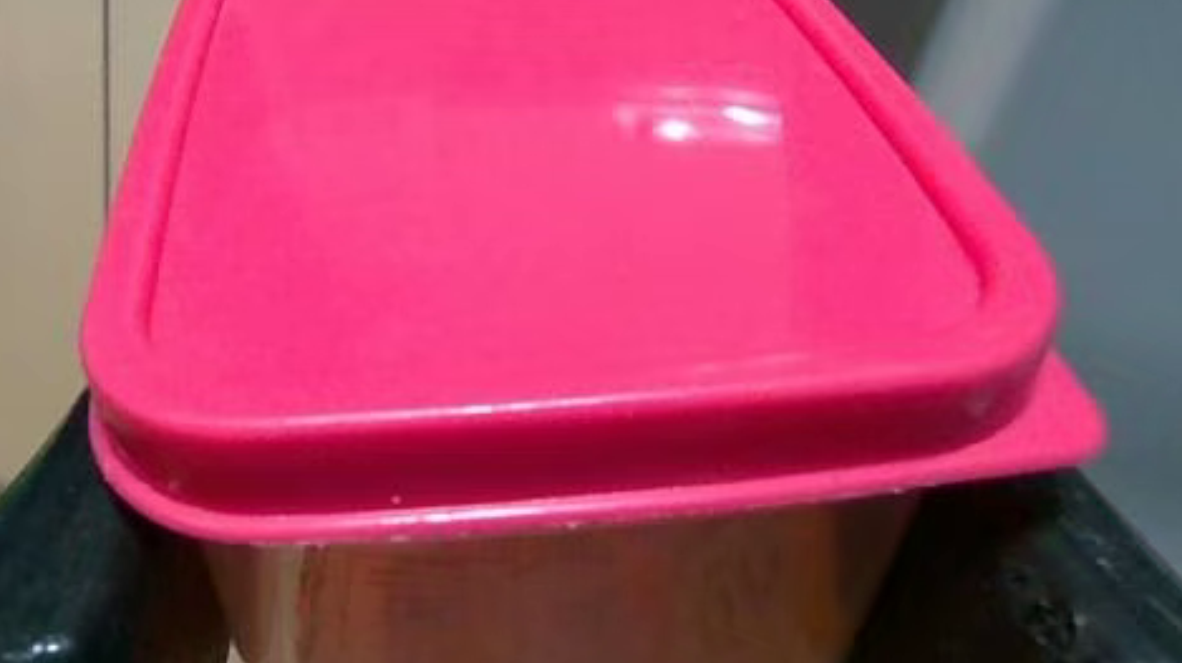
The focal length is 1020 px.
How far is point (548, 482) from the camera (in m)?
0.060
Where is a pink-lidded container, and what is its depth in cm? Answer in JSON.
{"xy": [555, 298], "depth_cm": 6.6}
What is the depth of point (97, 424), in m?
0.066
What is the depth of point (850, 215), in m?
0.071
